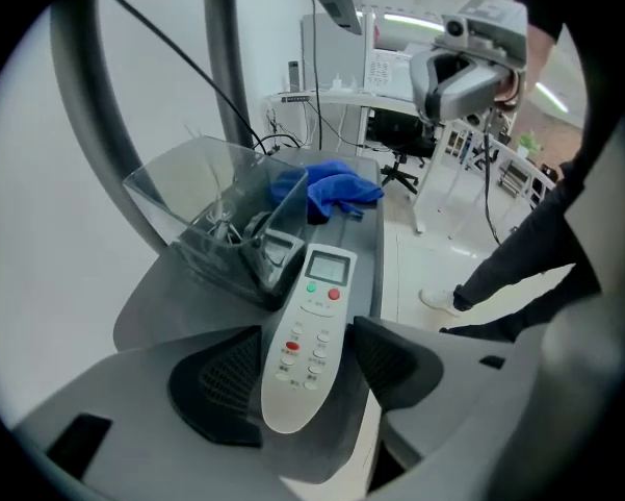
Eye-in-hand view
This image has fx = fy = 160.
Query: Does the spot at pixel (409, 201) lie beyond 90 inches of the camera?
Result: no
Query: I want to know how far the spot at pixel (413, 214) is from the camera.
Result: about 45.6 inches
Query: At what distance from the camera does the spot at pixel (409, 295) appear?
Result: about 30.0 inches
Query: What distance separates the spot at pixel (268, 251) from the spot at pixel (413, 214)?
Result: about 55.6 inches
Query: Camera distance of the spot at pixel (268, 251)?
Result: about 2.9 inches
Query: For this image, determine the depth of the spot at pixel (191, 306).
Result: about 4.4 inches
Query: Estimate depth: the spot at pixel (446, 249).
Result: about 37.1 inches
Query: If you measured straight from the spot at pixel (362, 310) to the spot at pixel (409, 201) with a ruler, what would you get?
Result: about 59.1 inches
